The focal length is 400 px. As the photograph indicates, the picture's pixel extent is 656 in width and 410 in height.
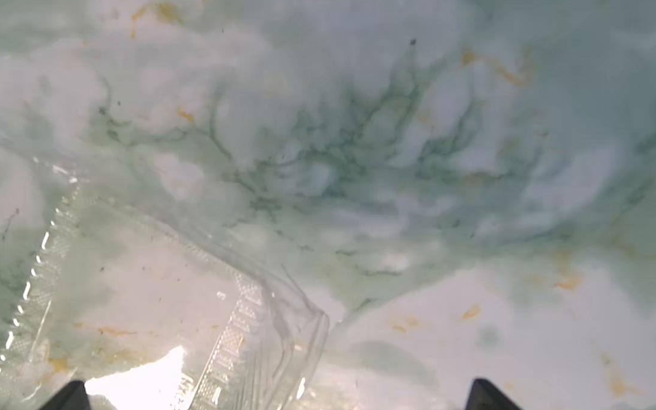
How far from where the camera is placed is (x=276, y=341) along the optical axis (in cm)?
17.5

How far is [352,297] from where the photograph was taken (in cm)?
17.7

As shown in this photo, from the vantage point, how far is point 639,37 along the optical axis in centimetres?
17.8

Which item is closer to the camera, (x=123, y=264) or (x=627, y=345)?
(x=123, y=264)

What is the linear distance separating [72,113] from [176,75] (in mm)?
49

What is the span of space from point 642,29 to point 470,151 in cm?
8.0

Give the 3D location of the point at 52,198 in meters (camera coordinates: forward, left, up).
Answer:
(0.162, 0.122, 0.003)

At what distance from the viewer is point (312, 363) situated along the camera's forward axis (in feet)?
0.58

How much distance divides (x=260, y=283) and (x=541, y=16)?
0.503 feet

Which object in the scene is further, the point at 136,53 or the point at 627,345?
the point at 627,345

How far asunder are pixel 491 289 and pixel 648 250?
6.3 centimetres

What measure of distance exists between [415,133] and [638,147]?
3.44 inches

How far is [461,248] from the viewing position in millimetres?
179

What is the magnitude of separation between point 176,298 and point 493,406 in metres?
0.13

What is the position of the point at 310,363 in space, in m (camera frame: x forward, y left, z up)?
(0.177, 0.009, -0.062)

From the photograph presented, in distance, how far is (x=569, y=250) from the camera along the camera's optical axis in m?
0.18

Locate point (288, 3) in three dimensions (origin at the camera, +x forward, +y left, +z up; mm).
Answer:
(164, 17, 79)

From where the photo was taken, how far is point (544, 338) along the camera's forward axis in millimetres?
185

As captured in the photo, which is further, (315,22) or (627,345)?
(627,345)

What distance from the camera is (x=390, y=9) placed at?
0.17 metres

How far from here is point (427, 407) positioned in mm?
183
